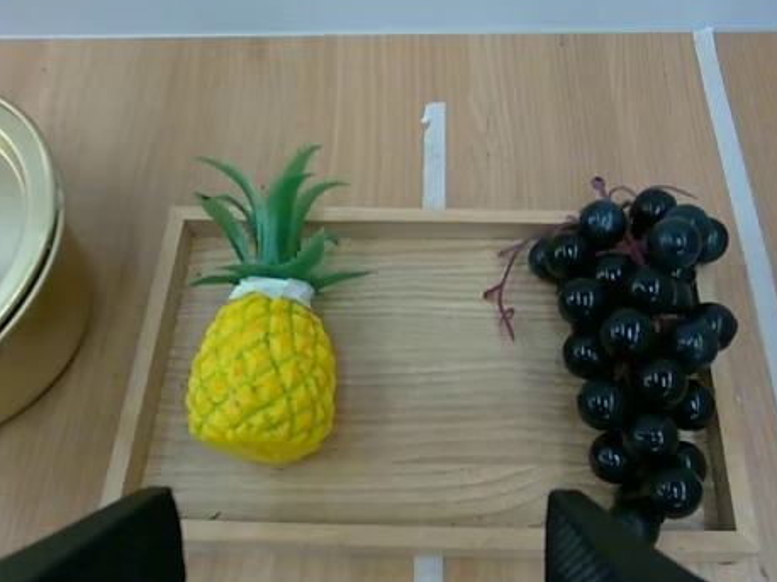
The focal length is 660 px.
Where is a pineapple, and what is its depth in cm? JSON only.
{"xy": [260, 387], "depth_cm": 24.0}
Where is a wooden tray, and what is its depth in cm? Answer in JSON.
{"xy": [453, 442], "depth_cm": 28.9}
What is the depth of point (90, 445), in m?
0.301
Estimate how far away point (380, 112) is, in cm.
38.1
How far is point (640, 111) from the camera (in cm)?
37.7
